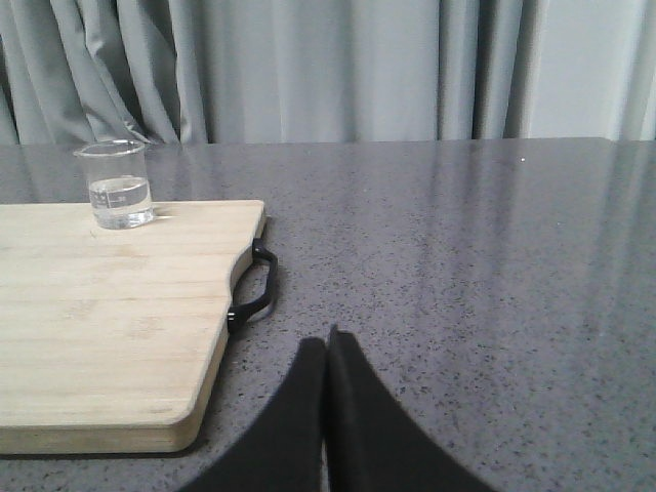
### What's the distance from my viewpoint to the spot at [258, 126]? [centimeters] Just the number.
76.9

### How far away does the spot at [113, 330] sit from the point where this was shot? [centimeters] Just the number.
26.5

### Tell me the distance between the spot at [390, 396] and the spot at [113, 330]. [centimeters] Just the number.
21.9

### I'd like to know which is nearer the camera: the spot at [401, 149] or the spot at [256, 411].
spot at [256, 411]

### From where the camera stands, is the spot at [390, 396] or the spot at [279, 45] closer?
spot at [390, 396]

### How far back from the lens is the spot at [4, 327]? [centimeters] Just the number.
27.0

